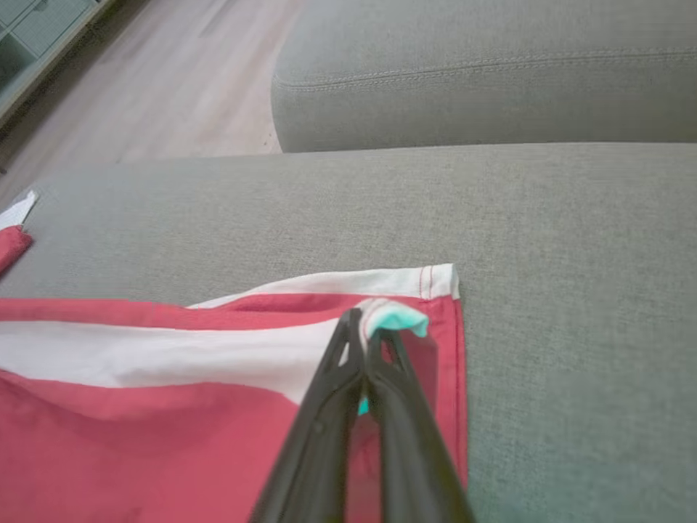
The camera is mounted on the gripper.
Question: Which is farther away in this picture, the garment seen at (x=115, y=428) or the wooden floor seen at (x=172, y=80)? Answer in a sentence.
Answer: Comparing the garment seen at (x=115, y=428) with the wooden floor seen at (x=172, y=80), the object at greater depth is the wooden floor.

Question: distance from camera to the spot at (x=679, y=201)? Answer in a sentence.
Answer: The image puts the spot at (x=679, y=201) at a depth of 18.7 centimeters.

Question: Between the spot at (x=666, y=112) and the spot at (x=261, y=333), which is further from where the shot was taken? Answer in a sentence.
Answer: Between the spot at (x=666, y=112) and the spot at (x=261, y=333), the one that lies farther from the camera is the spot at (x=666, y=112).

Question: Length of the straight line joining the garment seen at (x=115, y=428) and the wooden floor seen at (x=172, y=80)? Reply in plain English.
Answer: Straight-line distance, the garment seen at (x=115, y=428) to the wooden floor seen at (x=172, y=80): 163.6 centimeters.

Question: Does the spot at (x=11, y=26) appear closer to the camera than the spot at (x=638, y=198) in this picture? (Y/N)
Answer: N

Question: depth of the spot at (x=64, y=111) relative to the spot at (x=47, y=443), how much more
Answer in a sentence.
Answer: The additional distance from the camera to the spot at (x=64, y=111), beyond the spot at (x=47, y=443), is 158.0 centimeters.

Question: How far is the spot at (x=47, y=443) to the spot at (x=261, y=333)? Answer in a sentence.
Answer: The straight-line distance between the spot at (x=47, y=443) and the spot at (x=261, y=333) is 13.7 centimeters.

